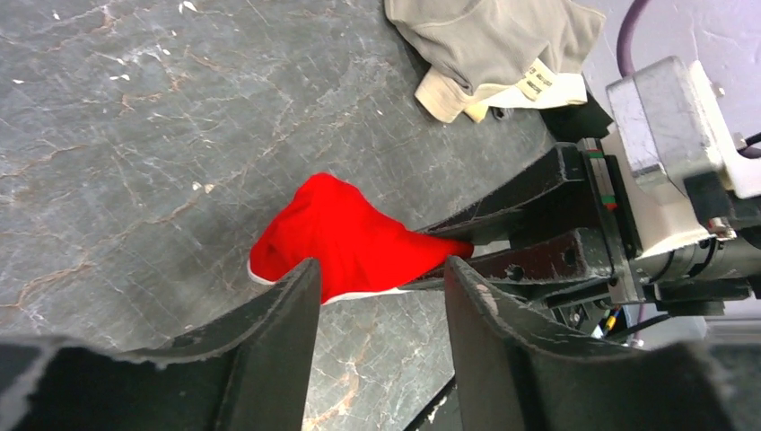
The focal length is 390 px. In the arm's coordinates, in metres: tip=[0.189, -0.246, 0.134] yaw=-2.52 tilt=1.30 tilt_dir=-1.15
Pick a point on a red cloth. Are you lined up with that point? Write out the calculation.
Red cloth: pixel (373, 255)
Where the gripper would land if lowered straight down: (270, 301)
Offset right in the image ≈ 0.024 m
Offset up in the image ≈ 0.016 m
Image right, in the arm's axes = (cos(yaw), sin(yaw)) = (cos(-2.52), sin(-2.52)) = (-0.813, -0.582)
Image up, in the arm's axes = (-sin(yaw), cos(yaw)) = (0.582, -0.813)
Move = offset right × image right + offset up × image up = 0.024 × (-0.813, -0.582) + 0.016 × (0.582, -0.813) = (-0.010, -0.027) m
Target = tip + move = (0.189, -0.246) + (-0.010, -0.027) = (0.179, -0.273) m
Distance to move = √((-0.010)² + (-0.027)²) = 0.029 m
Lined up (within 0.02 m)? 0.029 ≥ 0.02, so no
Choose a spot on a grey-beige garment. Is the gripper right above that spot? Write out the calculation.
Grey-beige garment: pixel (485, 40)
Where the gripper would land if lowered straight down: (270, 301)
Offset right in the image ≈ 0.163 m
Offset up in the image ≈ 0.250 m
Image right, in the arm's axes = (cos(yaw), sin(yaw)) = (cos(-2.52), sin(-2.52)) = (-0.813, -0.582)
Image up, in the arm's axes = (-sin(yaw), cos(yaw)) = (0.582, -0.813)
Move = offset right × image right + offset up × image up = 0.163 × (-0.813, -0.582) + 0.250 × (0.582, -0.813) = (0.013, -0.298) m
Target = tip + move = (0.189, -0.246) + (0.013, -0.298) = (0.202, -0.544) m
Distance to move = √(0.013² + (-0.298)²) = 0.298 m
Lined up (within 0.02 m)? 0.298 ≥ 0.02, so no
